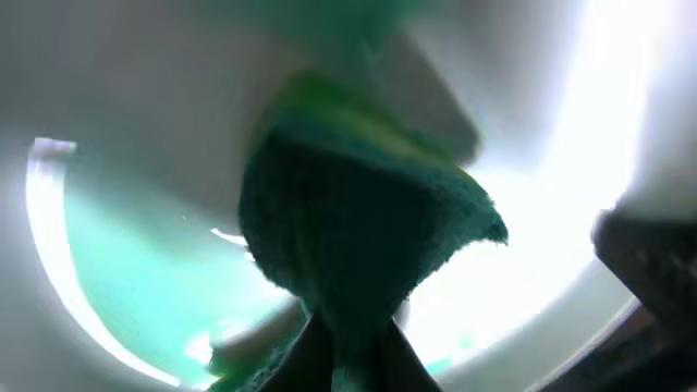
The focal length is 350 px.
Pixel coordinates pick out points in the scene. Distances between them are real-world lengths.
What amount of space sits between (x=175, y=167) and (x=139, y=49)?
1.04 inches

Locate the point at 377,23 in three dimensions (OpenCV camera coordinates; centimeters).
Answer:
(0.6, -3.8, 7.8)

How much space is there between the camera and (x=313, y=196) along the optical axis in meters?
0.09

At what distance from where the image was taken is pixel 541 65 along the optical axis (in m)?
0.09

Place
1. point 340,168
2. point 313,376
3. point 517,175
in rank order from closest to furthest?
point 313,376, point 340,168, point 517,175

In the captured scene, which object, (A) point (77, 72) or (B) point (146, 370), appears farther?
(B) point (146, 370)

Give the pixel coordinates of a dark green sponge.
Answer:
[359,228]

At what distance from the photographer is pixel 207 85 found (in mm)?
76

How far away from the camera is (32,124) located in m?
0.07

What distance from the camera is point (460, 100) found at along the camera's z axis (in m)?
0.09

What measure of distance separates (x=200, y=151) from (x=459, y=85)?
0.217ft

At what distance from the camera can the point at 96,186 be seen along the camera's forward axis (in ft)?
0.27

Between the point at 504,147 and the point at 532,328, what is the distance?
97mm

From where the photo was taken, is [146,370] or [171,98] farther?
[146,370]

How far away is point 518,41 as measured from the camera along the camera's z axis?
0.09m

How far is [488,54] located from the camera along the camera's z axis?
0.09m

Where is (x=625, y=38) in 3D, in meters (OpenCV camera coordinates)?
(0.075, -0.043, 0.096)

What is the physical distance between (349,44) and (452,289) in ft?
0.31
